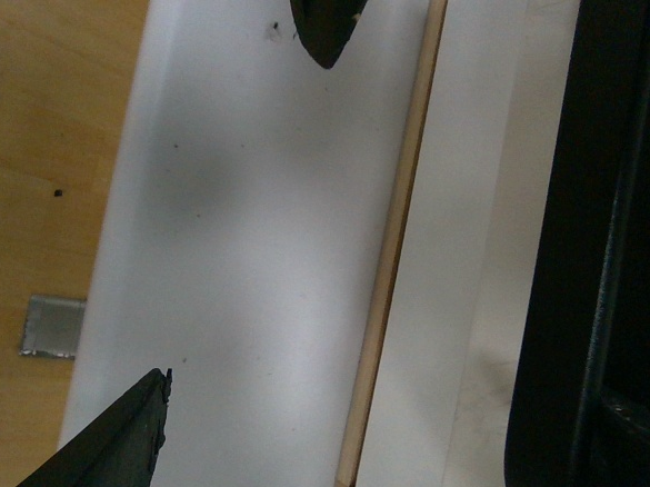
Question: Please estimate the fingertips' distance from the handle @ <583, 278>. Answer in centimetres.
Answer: 5.4

